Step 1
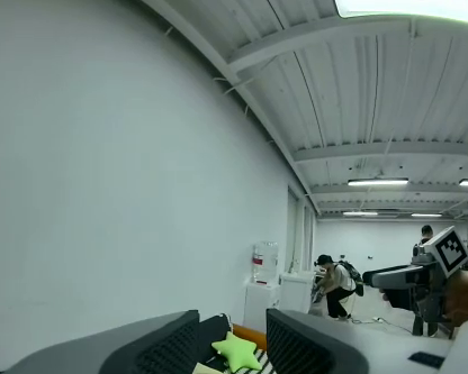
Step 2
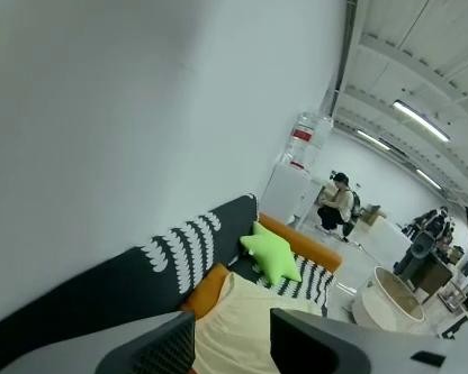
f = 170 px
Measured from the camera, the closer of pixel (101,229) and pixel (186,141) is pixel (101,229).
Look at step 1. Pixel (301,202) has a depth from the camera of 4.2 meters.
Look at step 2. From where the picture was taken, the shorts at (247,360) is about 0.3 meters away.
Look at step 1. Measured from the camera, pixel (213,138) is 1.4 meters away.
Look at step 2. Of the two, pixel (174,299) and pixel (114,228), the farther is pixel (174,299).
